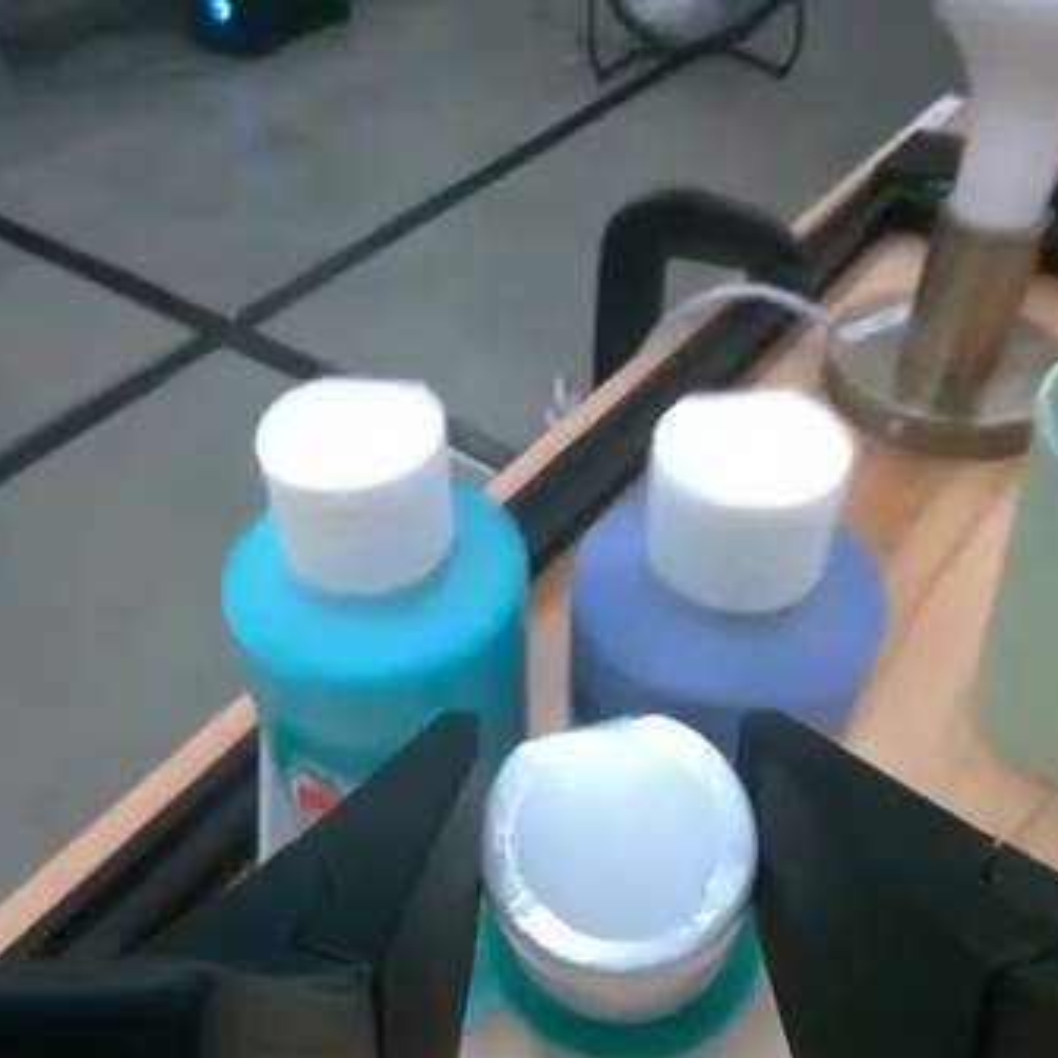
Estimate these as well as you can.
1. Is the horizontal gap from the white cap at (352, 431) to the left edge bigger than half the image width?
no
2. Because of the white cap at (352, 431), which side of the frame is the risky lane, left or right?
left
